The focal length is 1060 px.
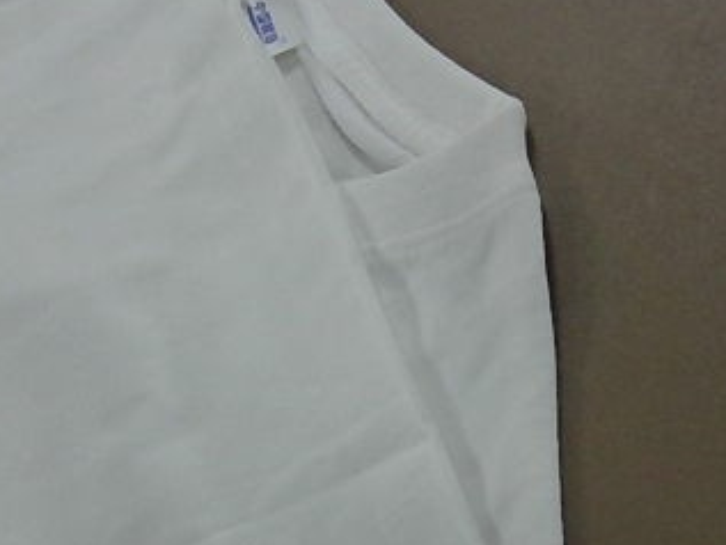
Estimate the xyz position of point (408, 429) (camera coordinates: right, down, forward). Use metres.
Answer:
(0.011, 0.039, 0.262)

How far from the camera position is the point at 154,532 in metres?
0.28

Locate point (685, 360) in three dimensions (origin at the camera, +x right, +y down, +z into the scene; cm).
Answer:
(7.5, 2.0, 23.9)

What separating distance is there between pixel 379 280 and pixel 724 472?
0.343ft

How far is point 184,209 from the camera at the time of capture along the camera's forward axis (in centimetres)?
32.3

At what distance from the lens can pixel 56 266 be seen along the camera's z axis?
33.6cm

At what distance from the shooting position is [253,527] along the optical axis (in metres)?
0.27

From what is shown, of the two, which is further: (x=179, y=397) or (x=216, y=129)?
(x=216, y=129)

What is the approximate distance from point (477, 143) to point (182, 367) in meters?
0.10

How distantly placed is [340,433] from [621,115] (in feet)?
0.36

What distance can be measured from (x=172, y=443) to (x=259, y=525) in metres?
0.04

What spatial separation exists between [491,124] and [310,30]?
76 mm

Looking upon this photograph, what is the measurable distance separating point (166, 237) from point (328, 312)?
0.06 m

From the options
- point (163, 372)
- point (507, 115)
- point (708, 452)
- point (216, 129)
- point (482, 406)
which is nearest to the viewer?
point (708, 452)

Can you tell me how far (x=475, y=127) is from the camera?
0.943ft

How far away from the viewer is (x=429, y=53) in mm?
308

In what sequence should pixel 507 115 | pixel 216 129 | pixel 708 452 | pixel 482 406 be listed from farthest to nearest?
pixel 216 129
pixel 507 115
pixel 482 406
pixel 708 452

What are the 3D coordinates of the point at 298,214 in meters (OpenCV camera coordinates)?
(-0.018, -0.016, 0.303)

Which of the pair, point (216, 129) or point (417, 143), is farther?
point (216, 129)

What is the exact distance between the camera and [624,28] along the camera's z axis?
0.925 ft

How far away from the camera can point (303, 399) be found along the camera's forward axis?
11.00 inches

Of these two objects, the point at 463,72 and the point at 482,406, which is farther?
the point at 463,72

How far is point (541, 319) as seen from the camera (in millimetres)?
258
